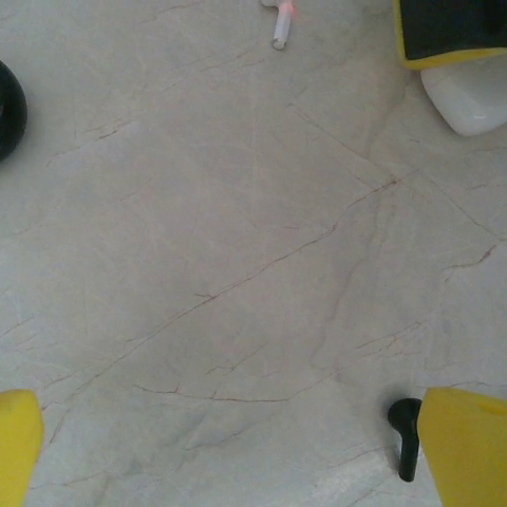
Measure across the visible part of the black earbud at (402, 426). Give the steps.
True size: about 3.1 cm
Endpoints: (400, 477), (404, 398)
Apparent size = sqrt((404 - 400)^2 + (477 - 398)^2) = 79 px
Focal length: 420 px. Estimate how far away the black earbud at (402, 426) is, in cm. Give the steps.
Depth = focal length * true size / apparent size = 420 * 3.1 / 79 = 16.5 cm
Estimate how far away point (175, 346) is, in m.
0.16
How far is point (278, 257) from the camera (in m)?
0.17
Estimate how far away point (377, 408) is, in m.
0.17
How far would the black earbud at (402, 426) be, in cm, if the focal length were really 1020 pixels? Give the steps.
Depth = focal length * true size / apparent size = 1020 * 3.1 / 79 = 40.0 cm
